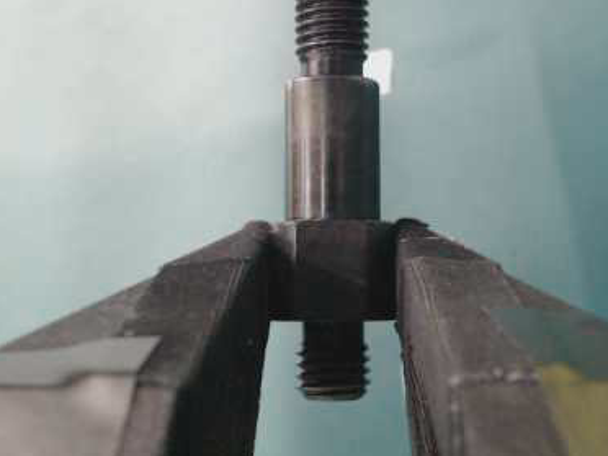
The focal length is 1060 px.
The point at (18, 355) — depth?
99 mm.
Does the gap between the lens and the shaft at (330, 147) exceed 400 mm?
No.
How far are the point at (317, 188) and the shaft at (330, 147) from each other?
6 mm.
